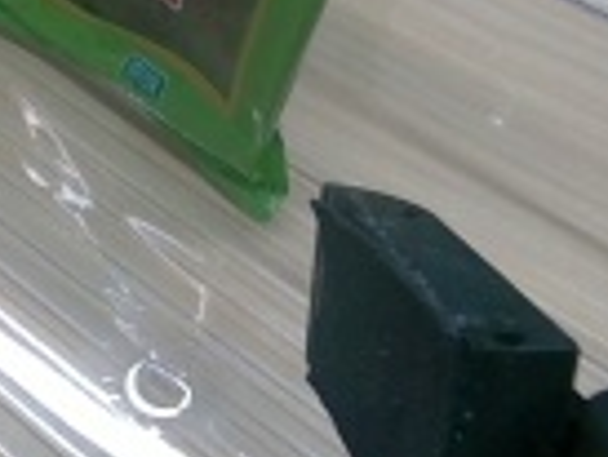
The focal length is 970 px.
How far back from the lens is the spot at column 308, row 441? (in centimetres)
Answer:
20.9cm.
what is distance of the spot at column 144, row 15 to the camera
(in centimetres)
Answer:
22.0cm.
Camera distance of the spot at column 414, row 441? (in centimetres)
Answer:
8.6cm.
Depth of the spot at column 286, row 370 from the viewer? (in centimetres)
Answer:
21.9cm.
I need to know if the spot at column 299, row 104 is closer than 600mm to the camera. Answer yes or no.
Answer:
Yes.
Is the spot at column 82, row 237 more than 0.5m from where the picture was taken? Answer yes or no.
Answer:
No.
